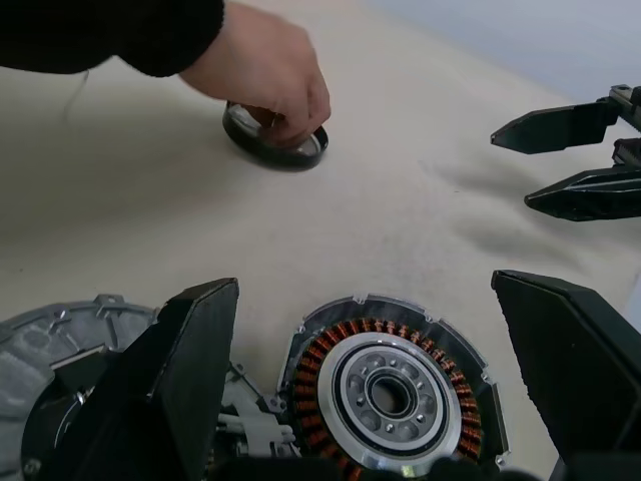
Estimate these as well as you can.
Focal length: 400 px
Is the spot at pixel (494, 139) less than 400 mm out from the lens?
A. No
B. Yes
B
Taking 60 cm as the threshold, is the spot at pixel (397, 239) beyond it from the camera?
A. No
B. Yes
A
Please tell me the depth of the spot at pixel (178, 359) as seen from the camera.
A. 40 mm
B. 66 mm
B
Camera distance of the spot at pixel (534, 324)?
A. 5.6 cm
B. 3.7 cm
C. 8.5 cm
C
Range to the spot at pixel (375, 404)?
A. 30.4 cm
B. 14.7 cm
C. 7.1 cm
B
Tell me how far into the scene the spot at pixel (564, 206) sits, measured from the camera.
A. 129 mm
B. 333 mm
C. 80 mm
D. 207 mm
D
